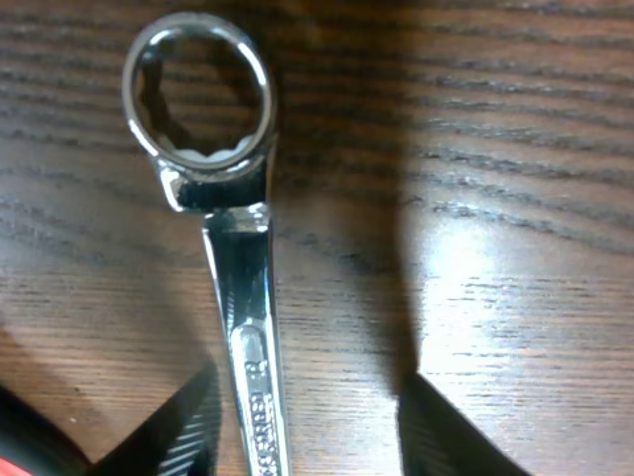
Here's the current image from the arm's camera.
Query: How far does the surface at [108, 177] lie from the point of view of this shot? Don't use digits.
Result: Seventy millimetres.
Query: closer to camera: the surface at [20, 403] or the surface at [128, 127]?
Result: The surface at [128, 127].
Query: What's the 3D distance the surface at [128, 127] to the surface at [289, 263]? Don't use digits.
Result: Thirty-five millimetres.
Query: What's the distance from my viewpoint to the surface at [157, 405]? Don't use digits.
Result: One hundred two millimetres.
